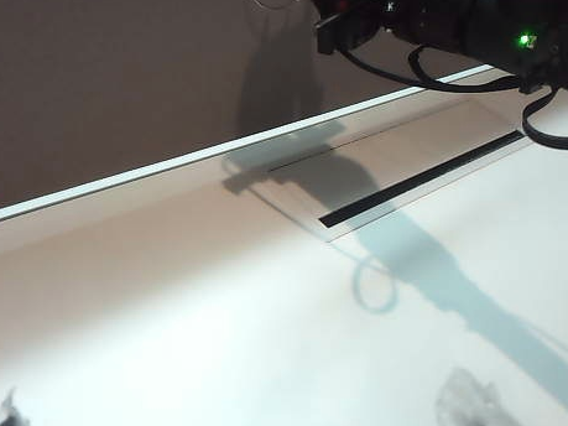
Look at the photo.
Prompt: What's the depth to the point at [386, 252]?
Response: It's about 521 mm away.

Prompt: distance the point at [348, 121] and the white table at [256, 347]
Response: The distance is about 349 mm.

Prompt: Let me know the depth of the white table at [256, 347].
Response: That's 416 mm.

Prompt: Does the point at [217, 388] fall at a range of less than 600 mm from the camera?
Response: yes

Prompt: Is distance camera to the point at [510, 147] smaller than 1000 mm?
Response: yes

Prompt: As seen in the photo, which lies farther from the camera: the point at [348, 121] or the point at [504, 290]?
Response: The farther one is the point at [348, 121].

